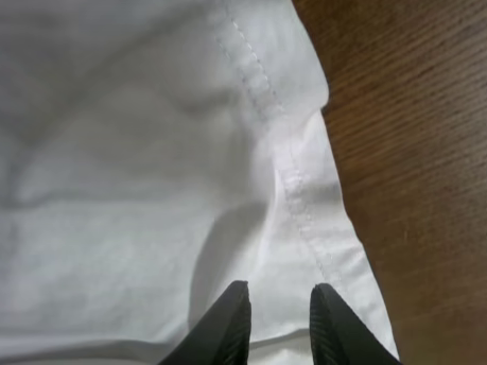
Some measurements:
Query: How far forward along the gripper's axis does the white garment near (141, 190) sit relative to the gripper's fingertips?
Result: 49 mm.
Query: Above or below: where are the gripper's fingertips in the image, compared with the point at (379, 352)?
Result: Above.
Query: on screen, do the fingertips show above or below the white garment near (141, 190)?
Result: Below.
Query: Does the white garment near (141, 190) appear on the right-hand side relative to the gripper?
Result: No.
